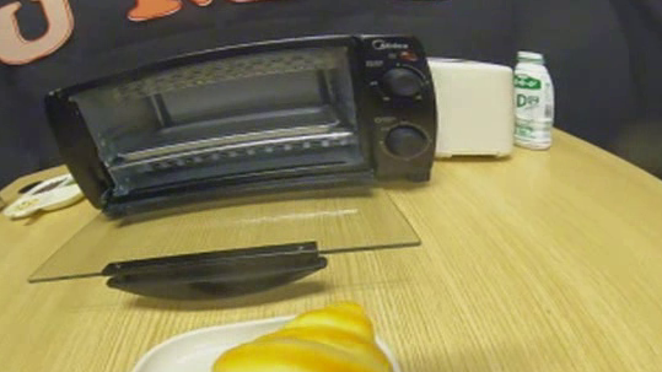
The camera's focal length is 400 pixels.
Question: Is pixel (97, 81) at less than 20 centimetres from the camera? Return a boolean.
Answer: False

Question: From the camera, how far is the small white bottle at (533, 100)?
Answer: About 50.3 centimetres.

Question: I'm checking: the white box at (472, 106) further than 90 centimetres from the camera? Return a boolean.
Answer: False

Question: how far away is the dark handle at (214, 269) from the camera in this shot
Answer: Roughly 23.3 centimetres from the viewpoint.

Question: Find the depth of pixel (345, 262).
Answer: Pixel (345, 262) sits about 27.8 centimetres away.

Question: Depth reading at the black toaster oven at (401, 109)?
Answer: Roughly 34.8 centimetres from the viewpoint.

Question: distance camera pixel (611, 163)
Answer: Somewhere near 50.1 centimetres.

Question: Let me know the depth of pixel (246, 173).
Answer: About 38.5 centimetres.

